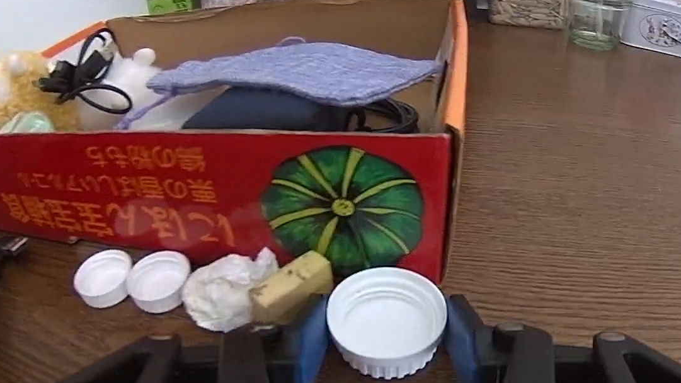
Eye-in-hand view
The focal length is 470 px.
The white cap at (x=384, y=315) is roughly 0.035m across.
Comparing the cardboard box at (x=363, y=198) with the yellow plush at (x=13, y=93), the nearer to the camera is the cardboard box.
